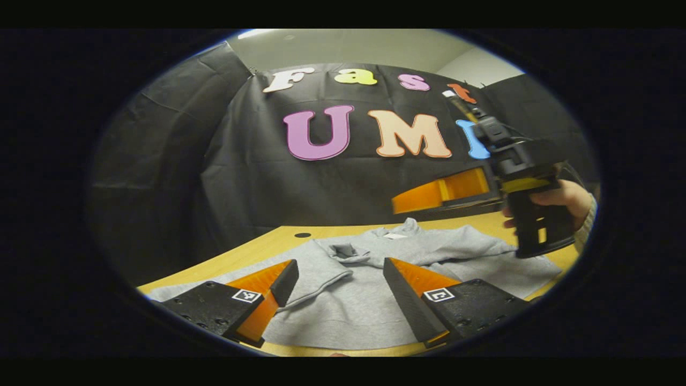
Along the viewing direction, how far away is the spot at pixel <429, 304>, in mm? Answer: Looks like 63 millimeters.
camera to the spot at pixel <349, 142> distance pls
(in mm) Answer: Roughly 614 millimeters from the viewpoint.
How far is it from the spot at pixel <390, 155> over to the spot at pixel <325, 89>, in mm? Answer: Estimated: 435 millimeters.
Quick one: depth of the spot at pixel <390, 155>, in mm? Answer: That's 616 millimeters.
How far apart are the spot at pixel <349, 142> and the spot at pixel <390, 182> in real space, point to point, in mm? Answer: I'd say 230 millimeters.
